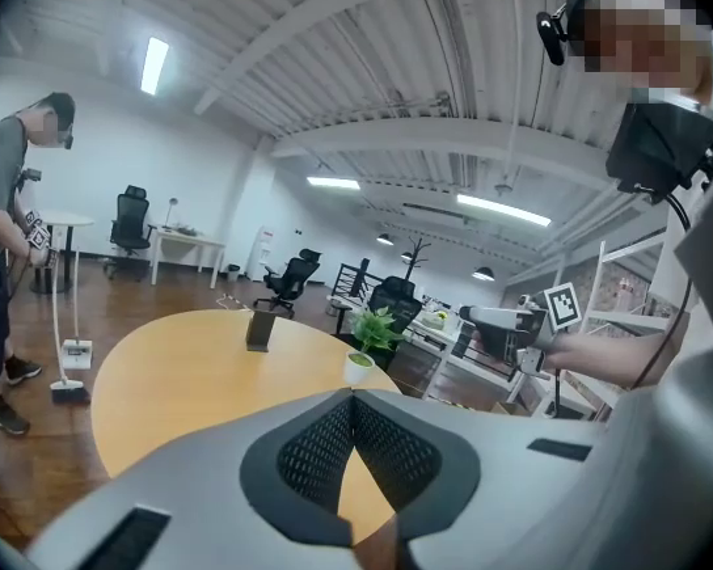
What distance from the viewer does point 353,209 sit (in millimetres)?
5582

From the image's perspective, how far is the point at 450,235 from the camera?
4.718 meters

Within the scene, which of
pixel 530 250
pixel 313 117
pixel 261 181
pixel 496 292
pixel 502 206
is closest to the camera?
pixel 502 206

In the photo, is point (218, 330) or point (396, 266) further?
point (396, 266)

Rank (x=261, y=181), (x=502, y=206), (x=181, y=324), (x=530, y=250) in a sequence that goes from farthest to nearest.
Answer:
1. (x=530, y=250)
2. (x=261, y=181)
3. (x=502, y=206)
4. (x=181, y=324)

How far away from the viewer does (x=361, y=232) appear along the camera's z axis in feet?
18.404

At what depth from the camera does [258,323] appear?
0.665 meters

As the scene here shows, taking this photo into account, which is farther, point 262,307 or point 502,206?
point 262,307

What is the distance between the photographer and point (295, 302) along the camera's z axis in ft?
12.371

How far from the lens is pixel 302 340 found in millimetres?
897

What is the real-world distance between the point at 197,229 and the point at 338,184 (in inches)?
107.27

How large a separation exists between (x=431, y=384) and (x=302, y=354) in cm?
175.3

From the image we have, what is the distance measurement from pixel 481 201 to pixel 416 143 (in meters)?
1.098

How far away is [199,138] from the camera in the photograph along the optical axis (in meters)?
2.300

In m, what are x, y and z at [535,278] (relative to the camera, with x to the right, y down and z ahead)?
(4.563, -0.176, 4.054)

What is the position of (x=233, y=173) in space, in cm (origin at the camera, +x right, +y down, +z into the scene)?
(-231.8, -213.1, 310.5)

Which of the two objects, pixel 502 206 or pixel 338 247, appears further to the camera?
pixel 338 247

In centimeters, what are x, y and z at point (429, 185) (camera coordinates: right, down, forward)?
(141.7, -194.1, 349.5)

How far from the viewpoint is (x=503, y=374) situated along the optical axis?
3.196 meters

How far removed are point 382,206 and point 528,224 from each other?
3.445 meters

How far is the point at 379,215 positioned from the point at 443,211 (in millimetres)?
1903

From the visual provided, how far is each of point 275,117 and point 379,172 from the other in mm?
2194

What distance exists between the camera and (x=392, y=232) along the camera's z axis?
5.294 meters
